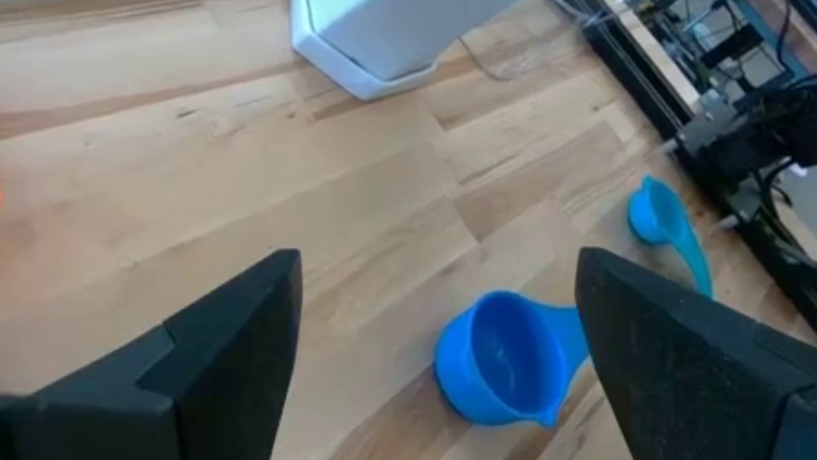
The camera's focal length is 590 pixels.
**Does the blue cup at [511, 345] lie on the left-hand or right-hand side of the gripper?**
It's right for the blue cup at [511, 345].

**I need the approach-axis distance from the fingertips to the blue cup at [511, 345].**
The blue cup at [511, 345] is 23.3 centimetres ahead.

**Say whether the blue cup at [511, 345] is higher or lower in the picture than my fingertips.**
In the picture, the blue cup at [511, 345] appears lower than the fingertips.

